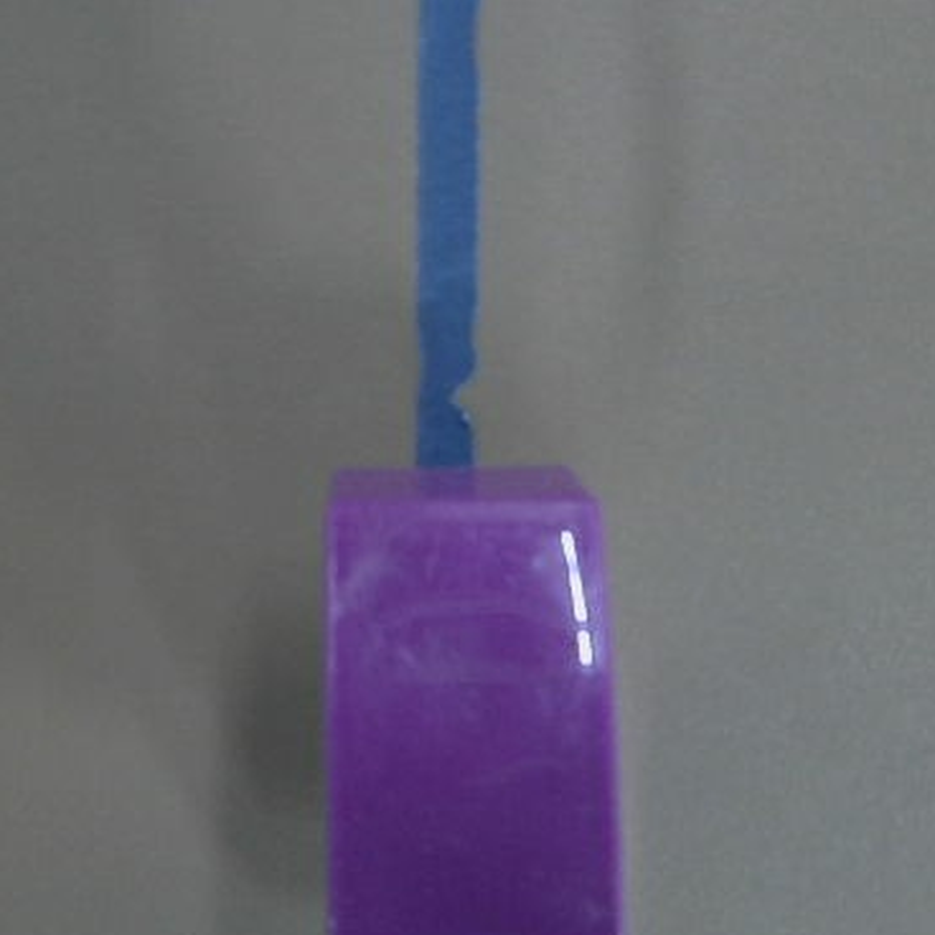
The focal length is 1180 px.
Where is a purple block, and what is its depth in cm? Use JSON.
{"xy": [471, 702], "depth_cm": 13.5}
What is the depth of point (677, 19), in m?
0.188
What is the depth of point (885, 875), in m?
0.199
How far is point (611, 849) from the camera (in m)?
0.134
